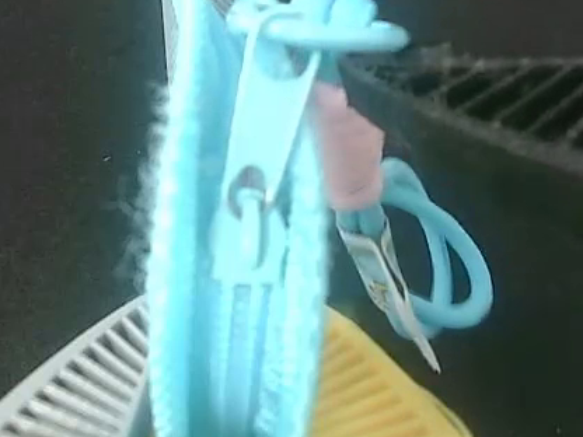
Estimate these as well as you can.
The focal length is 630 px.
Operator: Quick one: the spot at pixel (62, 205) or the spot at pixel (119, 385), which is farther out from the camera?
Robot: spot at pixel (62, 205)
Operator: Please verify whether the lens is less than 21 centimetres from the slider seen at (252, 199). (yes/no)
Robot: yes
Operator: Determine whether the spot at pixel (471, 388) is located at a distance greater than 20 centimetres from the camera. (yes/no)
Robot: yes
Operator: the camera and the spot at pixel (468, 210) more than 20 centimetres apart? (yes/no)
Robot: yes
